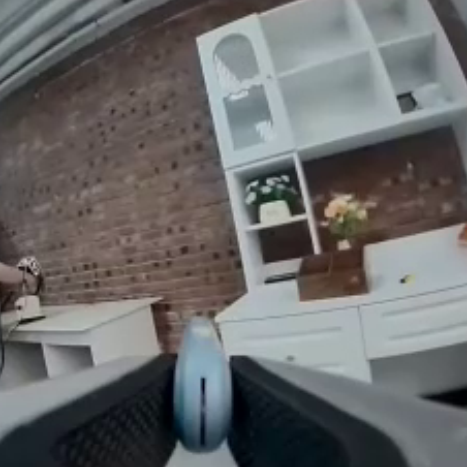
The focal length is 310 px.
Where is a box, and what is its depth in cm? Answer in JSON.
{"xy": [329, 279], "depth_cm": 80.4}
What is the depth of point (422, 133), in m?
1.253
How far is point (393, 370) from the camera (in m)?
0.987
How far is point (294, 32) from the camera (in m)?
1.363
